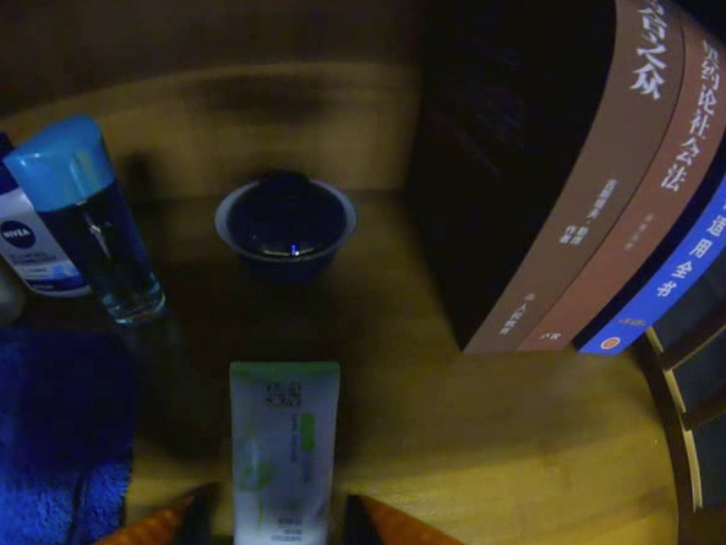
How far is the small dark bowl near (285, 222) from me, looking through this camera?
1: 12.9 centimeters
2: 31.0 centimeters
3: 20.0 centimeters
3: 20.0 centimeters
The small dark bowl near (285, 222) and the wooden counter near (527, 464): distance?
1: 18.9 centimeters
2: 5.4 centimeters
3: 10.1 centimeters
1: 18.9 centimeters
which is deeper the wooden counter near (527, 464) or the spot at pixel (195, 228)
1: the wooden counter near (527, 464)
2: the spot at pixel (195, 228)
2: the spot at pixel (195, 228)
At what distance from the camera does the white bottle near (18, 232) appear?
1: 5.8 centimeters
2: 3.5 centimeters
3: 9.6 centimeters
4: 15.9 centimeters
4: 15.9 centimeters
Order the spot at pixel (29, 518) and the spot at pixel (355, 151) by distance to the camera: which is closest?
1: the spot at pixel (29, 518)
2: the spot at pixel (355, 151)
1: the spot at pixel (29, 518)
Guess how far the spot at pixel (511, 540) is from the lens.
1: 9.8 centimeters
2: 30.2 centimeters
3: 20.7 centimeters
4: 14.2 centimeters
4: 14.2 centimeters
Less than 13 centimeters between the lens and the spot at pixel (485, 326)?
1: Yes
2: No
2: No
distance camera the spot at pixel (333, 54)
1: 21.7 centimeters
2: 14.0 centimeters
1: 21.7 centimeters
